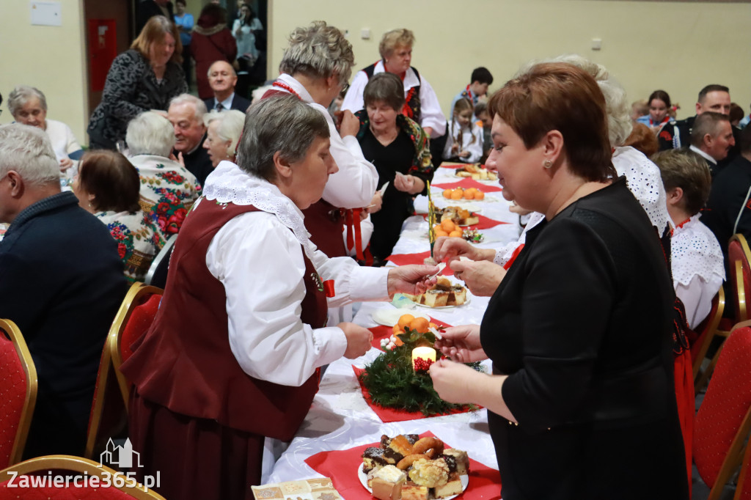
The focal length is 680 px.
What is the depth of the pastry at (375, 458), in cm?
153.2
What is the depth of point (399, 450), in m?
1.558
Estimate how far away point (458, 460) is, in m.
1.537
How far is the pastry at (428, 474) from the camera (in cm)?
145.8
